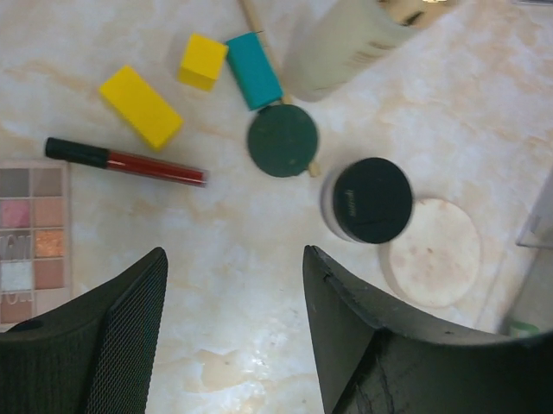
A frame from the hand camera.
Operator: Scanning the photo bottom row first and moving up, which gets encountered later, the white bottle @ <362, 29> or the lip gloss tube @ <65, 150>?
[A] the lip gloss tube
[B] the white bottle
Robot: B
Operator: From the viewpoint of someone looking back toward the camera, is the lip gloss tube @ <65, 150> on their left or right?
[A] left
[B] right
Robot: B
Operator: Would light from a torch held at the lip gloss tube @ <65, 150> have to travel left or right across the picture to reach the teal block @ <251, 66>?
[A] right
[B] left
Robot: A
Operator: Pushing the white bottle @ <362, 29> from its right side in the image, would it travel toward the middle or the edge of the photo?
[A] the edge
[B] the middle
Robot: B
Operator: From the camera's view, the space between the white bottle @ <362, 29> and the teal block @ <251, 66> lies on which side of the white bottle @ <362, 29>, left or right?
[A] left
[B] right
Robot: A
